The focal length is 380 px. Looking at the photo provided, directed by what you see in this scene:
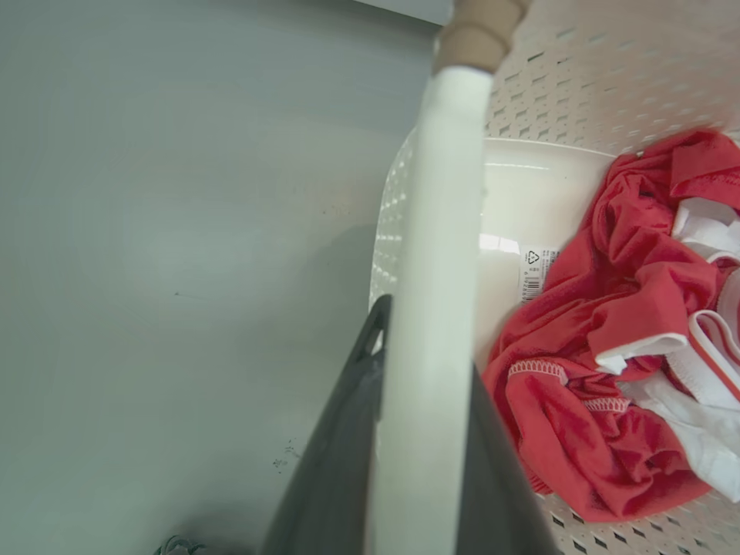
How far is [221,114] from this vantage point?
0.352m

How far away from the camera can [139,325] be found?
340 mm

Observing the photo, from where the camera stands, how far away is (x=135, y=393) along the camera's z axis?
340 mm

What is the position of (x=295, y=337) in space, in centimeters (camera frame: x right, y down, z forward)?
(-7.3, 6.0, 38.1)

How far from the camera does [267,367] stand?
37.5 cm

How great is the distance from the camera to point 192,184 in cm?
34.7

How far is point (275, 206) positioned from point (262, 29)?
0.162 meters

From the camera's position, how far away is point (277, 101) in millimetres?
361

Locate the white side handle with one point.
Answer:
(444,193)

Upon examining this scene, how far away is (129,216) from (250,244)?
3.92 inches

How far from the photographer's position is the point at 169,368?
350 mm

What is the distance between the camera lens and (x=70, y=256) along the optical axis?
0.320 metres

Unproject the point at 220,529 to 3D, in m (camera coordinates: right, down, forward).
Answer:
(-0.146, 0.248, 0.364)

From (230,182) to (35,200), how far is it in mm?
149

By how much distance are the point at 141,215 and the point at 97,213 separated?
0.105 ft
